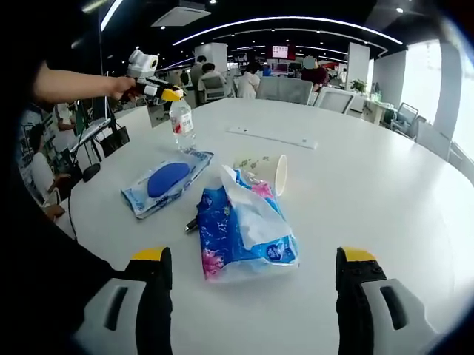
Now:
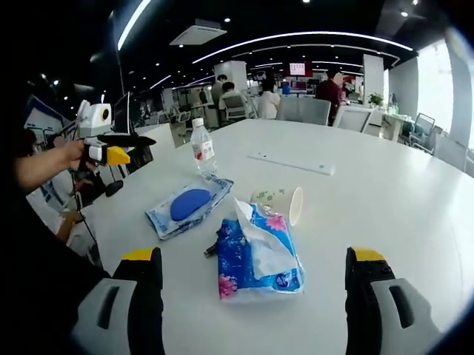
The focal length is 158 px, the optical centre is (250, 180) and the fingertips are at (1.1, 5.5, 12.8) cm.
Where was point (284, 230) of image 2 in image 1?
[270, 198]
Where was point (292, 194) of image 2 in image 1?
[277, 161]
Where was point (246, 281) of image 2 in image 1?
[235, 254]
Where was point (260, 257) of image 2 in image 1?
[248, 224]
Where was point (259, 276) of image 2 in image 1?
[250, 245]
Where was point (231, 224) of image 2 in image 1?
[212, 194]
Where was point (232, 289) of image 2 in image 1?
[218, 266]
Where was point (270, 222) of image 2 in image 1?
[255, 190]
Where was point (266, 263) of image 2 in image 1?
[257, 230]
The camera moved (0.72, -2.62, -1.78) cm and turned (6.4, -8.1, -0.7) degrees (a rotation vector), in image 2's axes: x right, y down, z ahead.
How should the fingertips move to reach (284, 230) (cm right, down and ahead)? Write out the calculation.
Same point in image 1: (270, 198)
Lens distortion: too large to triangulate
Depth ≈ 22.5 cm
Right of the camera ≈ 5.0 cm
Down from the camera ≈ 7.5 cm
Offset = (right, down, depth) − fingertips = (5.0, 7.5, 22.5) − (1.1, 5.5, 12.8) = (3.9, 2.0, 9.7) cm
Would the fingertips close on that exact spot? no
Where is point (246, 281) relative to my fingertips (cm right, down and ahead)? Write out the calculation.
Same point in image 1: (235, 254)
Lens distortion: too large to triangulate
Depth ≈ 13.9 cm
Right of the camera ≈ -0.4 cm
Down from the camera ≈ 10.5 cm
Offset = (right, down, depth) − fingertips = (-0.4, 10.5, 13.9) − (1.1, 5.5, 12.8) = (-1.5, 5.0, 1.1) cm
Would the fingertips close on that exact spot? no
